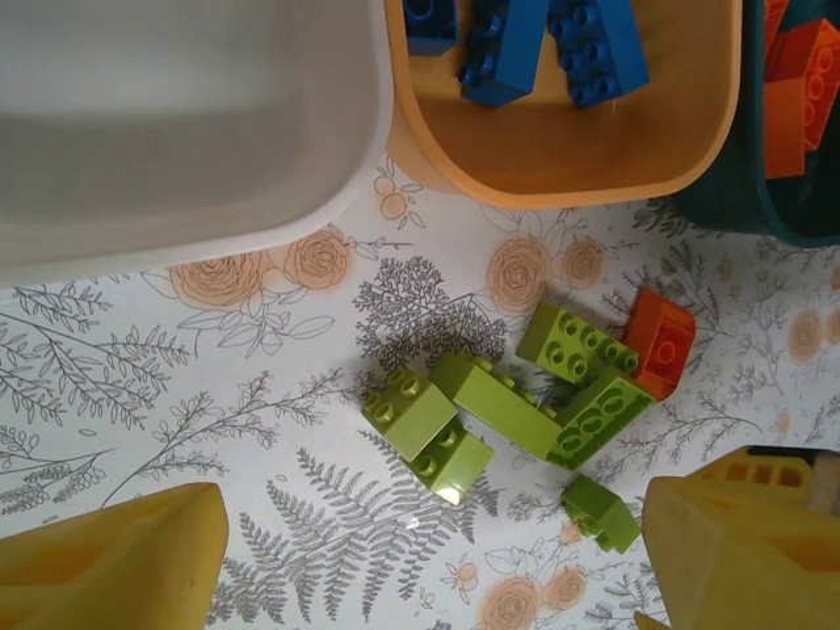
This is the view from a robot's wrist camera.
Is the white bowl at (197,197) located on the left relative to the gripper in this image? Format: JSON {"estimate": true}
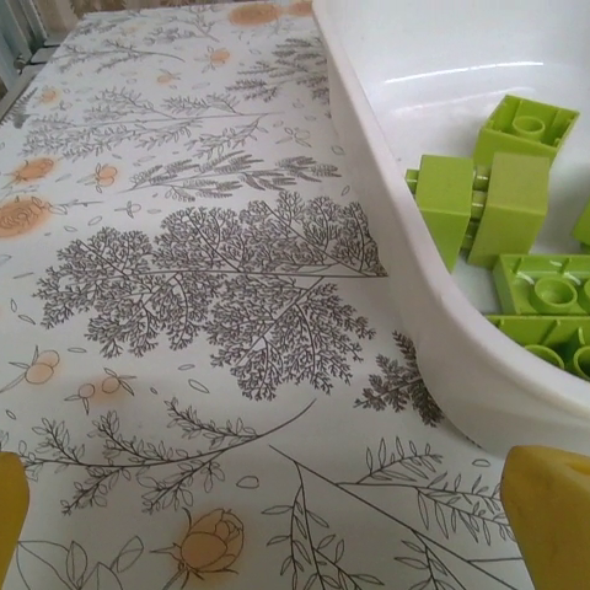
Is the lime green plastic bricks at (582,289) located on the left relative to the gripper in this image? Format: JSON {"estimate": false}
